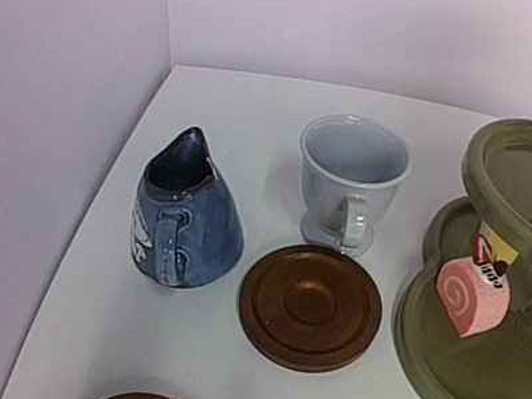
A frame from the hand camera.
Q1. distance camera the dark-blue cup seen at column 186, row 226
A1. Roughly 31.3 centimeters from the viewpoint.

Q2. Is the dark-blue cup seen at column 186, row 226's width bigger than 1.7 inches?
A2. Yes.

